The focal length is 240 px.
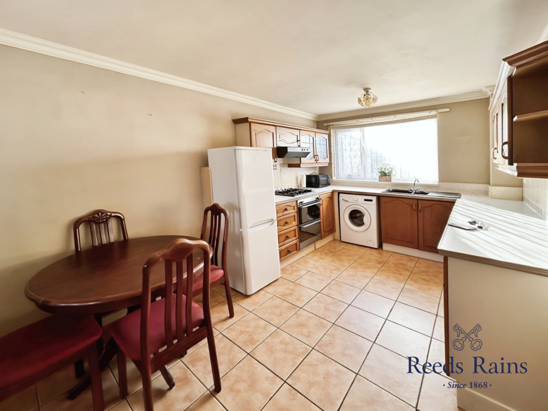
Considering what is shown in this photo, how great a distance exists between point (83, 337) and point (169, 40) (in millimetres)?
2004

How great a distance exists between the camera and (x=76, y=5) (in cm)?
135

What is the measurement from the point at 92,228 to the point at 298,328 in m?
1.92

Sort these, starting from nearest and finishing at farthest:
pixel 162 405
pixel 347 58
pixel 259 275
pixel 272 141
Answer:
pixel 162 405 < pixel 347 58 < pixel 259 275 < pixel 272 141

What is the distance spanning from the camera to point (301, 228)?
3.54 m

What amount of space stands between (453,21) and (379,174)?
288 centimetres

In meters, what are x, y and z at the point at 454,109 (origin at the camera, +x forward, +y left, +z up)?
(3.52, -2.61, 1.38)

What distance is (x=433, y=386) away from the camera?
5.02ft

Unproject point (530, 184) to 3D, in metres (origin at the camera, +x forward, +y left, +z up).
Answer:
(2.54, -2.69, 0.22)

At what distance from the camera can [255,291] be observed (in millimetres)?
2707

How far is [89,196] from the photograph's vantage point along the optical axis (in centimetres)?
202

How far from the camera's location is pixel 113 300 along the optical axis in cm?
122

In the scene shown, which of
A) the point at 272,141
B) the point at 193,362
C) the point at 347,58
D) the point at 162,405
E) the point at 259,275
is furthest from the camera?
the point at 272,141

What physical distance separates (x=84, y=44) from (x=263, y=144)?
1.98m

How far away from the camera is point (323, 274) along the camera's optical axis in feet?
10.2

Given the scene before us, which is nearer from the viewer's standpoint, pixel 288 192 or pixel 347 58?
pixel 347 58

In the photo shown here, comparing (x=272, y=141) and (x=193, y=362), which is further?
(x=272, y=141)

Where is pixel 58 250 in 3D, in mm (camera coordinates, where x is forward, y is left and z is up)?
(1877, 1668, -345)

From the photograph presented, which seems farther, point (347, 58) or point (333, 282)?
point (333, 282)

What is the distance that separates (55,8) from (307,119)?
3.84 meters

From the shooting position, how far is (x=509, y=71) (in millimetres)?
1363

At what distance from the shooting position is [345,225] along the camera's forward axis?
4145mm

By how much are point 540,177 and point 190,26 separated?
7.08 feet
